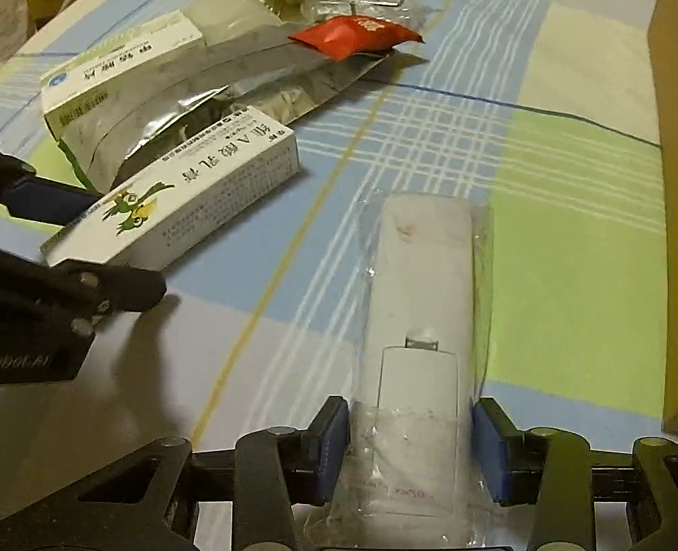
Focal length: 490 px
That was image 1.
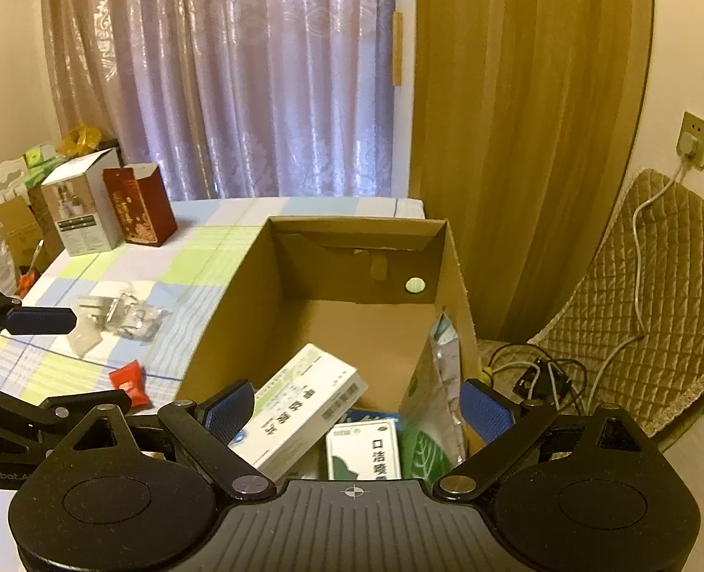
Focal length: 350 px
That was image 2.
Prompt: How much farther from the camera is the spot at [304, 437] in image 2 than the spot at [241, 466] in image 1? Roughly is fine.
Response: 162 millimeters

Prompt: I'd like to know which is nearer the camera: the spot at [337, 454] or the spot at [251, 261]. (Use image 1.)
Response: the spot at [337, 454]

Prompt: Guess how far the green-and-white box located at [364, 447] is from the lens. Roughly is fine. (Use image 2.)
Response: roughly 253 millimeters

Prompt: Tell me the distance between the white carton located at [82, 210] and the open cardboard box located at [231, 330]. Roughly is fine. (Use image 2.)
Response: roughly 495 millimeters

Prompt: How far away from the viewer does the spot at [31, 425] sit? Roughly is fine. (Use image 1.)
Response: roughly 177 millimeters

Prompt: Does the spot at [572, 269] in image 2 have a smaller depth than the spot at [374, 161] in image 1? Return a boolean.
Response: false

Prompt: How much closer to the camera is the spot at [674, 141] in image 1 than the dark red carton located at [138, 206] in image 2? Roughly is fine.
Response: 326 millimeters

